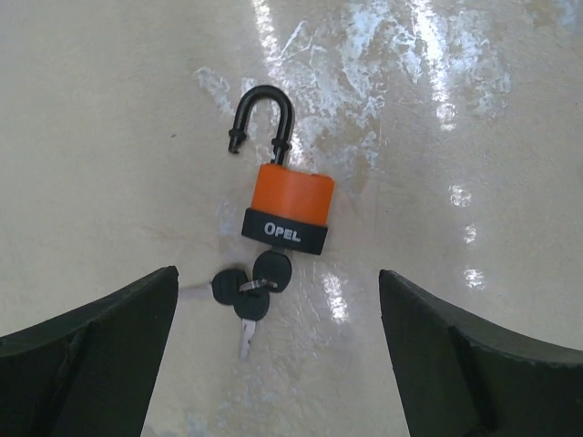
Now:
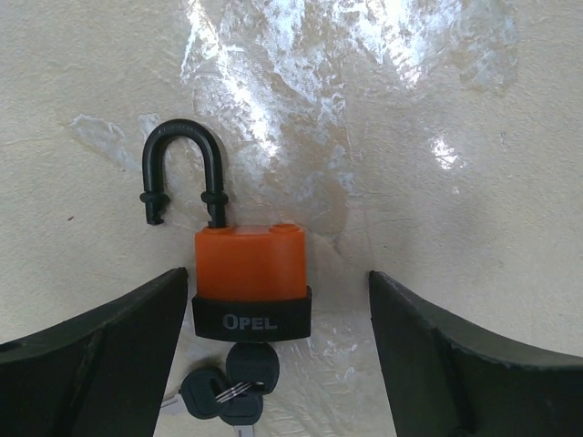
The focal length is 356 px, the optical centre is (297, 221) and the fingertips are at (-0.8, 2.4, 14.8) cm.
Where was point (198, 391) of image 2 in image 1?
[225, 282]
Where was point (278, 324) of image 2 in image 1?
[301, 238]
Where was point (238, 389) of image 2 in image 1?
[256, 283]
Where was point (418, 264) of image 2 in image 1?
[407, 230]
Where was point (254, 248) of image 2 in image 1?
[299, 183]
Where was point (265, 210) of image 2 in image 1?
[310, 164]
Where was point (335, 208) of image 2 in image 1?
[359, 175]
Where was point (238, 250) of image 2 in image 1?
[287, 182]
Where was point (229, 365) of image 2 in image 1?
[256, 265]
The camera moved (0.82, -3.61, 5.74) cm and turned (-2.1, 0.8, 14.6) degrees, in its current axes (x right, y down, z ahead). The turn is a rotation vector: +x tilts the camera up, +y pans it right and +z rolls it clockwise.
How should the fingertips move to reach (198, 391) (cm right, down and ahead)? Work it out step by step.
Same point in image 1: (225, 282)
Lens distortion: small
With the camera's turn undone = (225, 282) rotated by (2.1, -0.8, -14.6) degrees = (236, 286)
Shift in y = 286 - 391 = -105 px
Pixels from centre = 286 - 221 = 65 px
Depth = (focal length * move down - pixels from centre * move ahead) / shift = (356 * (-3.61) - 65 * 5.74) / (-105) = (-1285.16 - 373.1) / (-105) = -1658.26 / (-105) = 15.8 cm
Right of the camera = (x - centre x) * depth / focal length = (198 - 297) * 15.8 / 356 = -4.4 cm
Down from the camera = (y - centre y) * depth / focal length = (391 - 221) * 15.8 / 356 = 7.5 cm
From the fingertips = (right, down, depth) - fingertips = (-4.4, 7.5, 15.8) - (-0.8, 2.4, 14.8) = (-3.6, 5.1, 1.0) cm
Would closing now pinch that exact spot? no
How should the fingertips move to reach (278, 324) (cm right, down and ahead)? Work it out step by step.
Same point in image 1: (301, 238)
Lens distortion: small
With the camera's turn undone = (301, 238) rotated by (2.1, -0.8, -14.6) degrees = (299, 224)
Shift in y = 224 - 324 = -100 px
Pixels from centre = 224 - 221 = 3 px
Depth = (focal length * move down - pixels from centre * move ahead) / shift = (356 * (-3.61) - 3 * 5.74) / (-100) = (-1285.16 - 17.22) / (-100) = -1302.38 / (-100) = 13.0 cm
Right of the camera = (x - centre x) * depth / focal length = (278 - 297) * 13.0 / 356 = -0.7 cm
Down from the camera = (y - centre y) * depth / focal length = (324 - 221) * 13.0 / 356 = 3.8 cm
From the fingertips = (right, down, depth) - fingertips = (-0.7, 3.8, 13.0) - (-0.8, 2.4, 14.8) = (0.1, 1.4, -1.8) cm
Would closing now pinch that exact spot? yes
